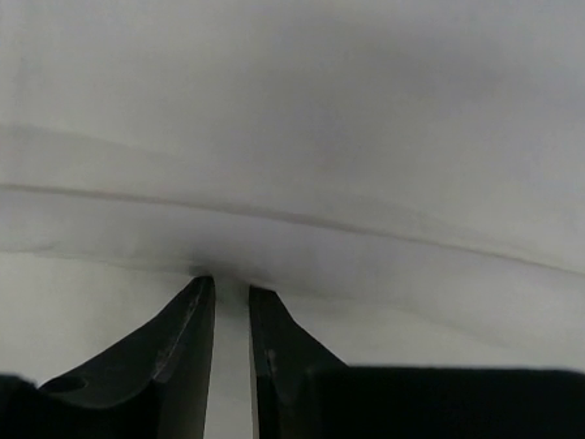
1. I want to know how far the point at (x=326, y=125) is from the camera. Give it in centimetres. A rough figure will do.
14
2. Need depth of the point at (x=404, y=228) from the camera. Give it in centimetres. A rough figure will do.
16
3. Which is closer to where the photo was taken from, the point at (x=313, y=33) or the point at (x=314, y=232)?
point at (x=313, y=33)
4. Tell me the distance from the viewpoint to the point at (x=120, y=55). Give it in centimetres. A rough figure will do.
13
